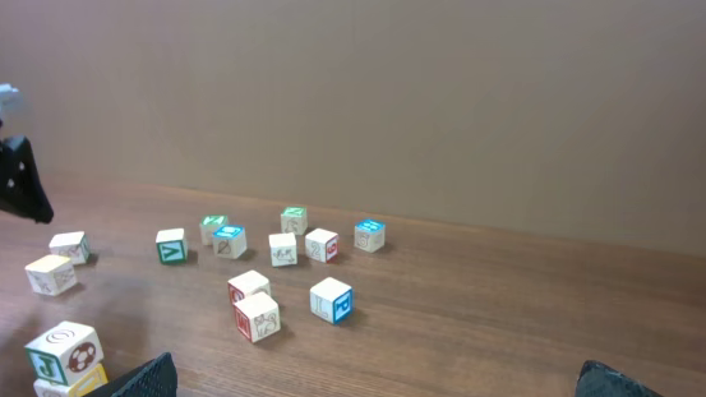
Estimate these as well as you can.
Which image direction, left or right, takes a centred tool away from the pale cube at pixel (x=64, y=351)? right
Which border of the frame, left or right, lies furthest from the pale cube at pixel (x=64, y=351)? right
